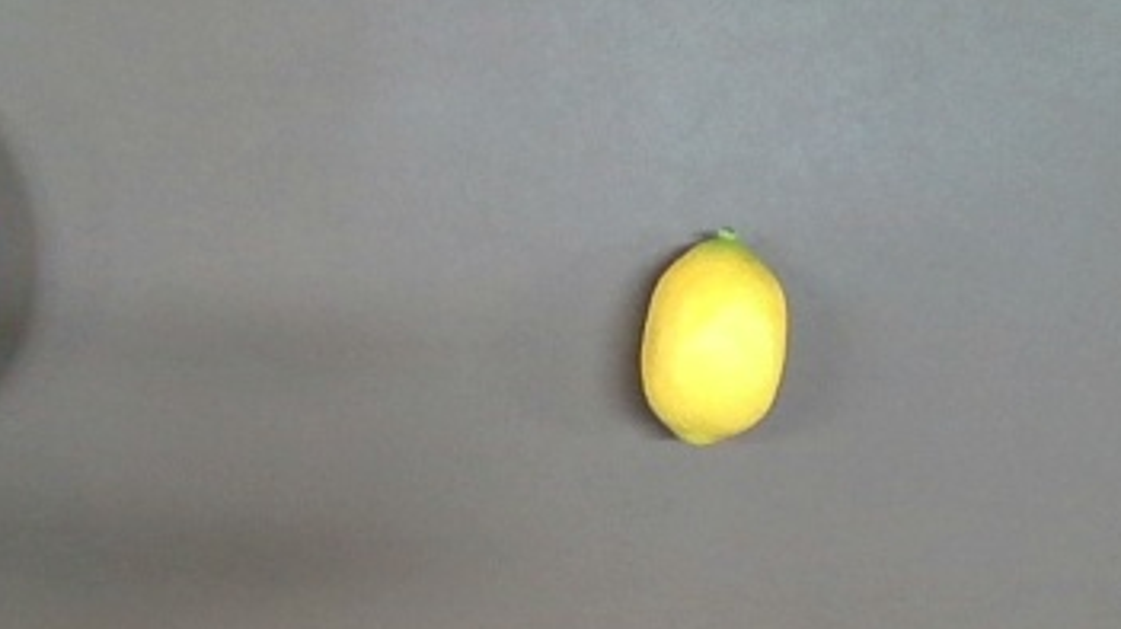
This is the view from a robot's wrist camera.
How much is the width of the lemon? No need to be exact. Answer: 0.06 metres
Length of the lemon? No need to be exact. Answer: 0.09 metres
